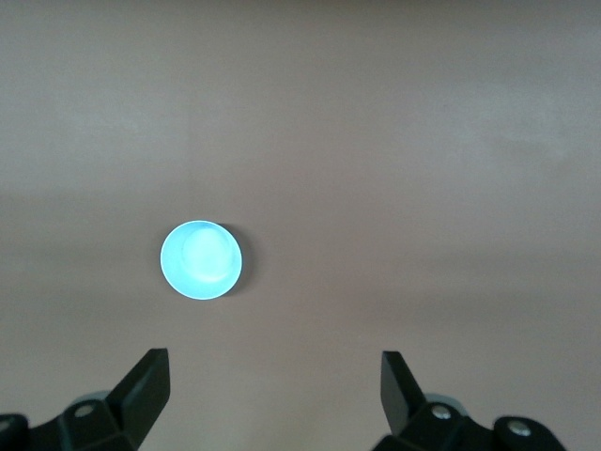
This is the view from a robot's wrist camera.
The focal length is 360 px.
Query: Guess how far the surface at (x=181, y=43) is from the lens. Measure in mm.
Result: 530mm.
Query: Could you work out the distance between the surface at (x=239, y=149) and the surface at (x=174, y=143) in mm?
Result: 101mm.
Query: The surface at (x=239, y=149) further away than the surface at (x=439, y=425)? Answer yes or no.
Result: Yes.
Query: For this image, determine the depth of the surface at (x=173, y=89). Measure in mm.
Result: 540mm.
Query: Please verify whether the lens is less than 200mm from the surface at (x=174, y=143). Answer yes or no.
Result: No.
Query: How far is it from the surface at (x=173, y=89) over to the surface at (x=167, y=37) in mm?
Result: 75mm.
